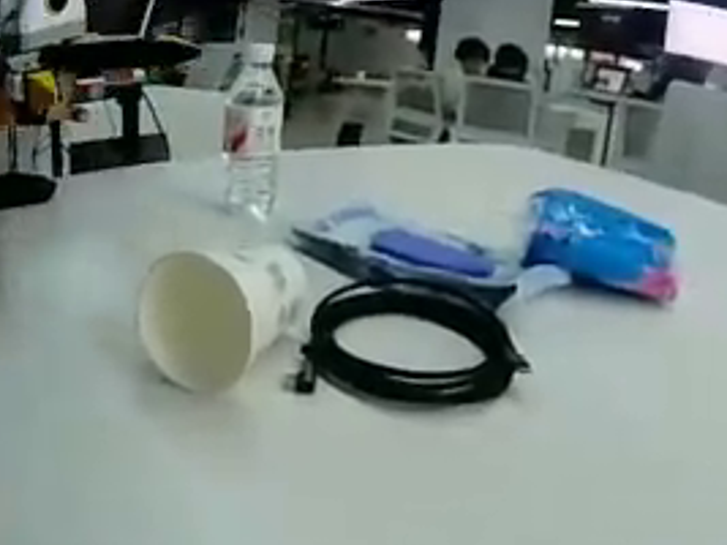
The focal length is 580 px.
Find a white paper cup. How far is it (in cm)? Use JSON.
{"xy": [213, 309], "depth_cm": 27.4}
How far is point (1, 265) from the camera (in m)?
0.39
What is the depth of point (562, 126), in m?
3.14
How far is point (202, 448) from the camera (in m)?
0.24
